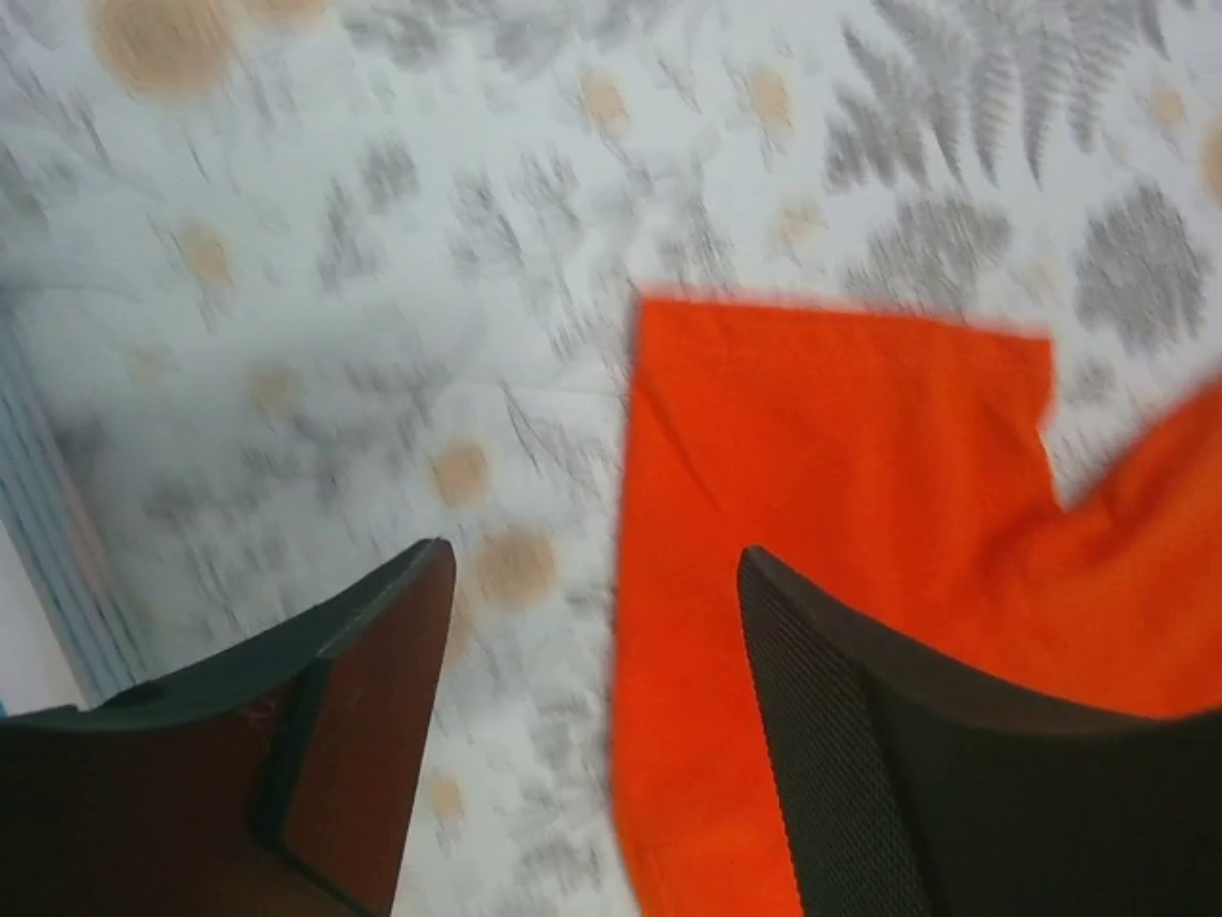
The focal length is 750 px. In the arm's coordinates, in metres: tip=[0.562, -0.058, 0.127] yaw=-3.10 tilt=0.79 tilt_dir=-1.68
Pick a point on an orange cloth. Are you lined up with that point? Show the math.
Orange cloth: pixel (867, 447)
Going straight down, the gripper lands at: (546, 484)
Gap right in the image ≈ 0.118 m
Gap up in the image ≈ 0.011 m
Image right, in the arm's axes = (cos(yaw), sin(yaw)) = (cos(-3.10), sin(-3.10)) = (-0.999, -0.042)
Image up, in the arm's axes = (-sin(yaw), cos(yaw)) = (0.042, -0.999)
Move = gap right × image right + gap up × image up = 0.118 × (-0.999, -0.042) + 0.011 × (0.042, -0.999) = (-0.117, -0.016) m
Goal = tip + move = (0.562, -0.058) + (-0.117, -0.016) = (0.445, -0.074) m
Length of the move = √((-0.117)² + (-0.016)²) = 0.118 m
Lined up (within 0.02 m)? 0.118 ≥ 0.02, so no
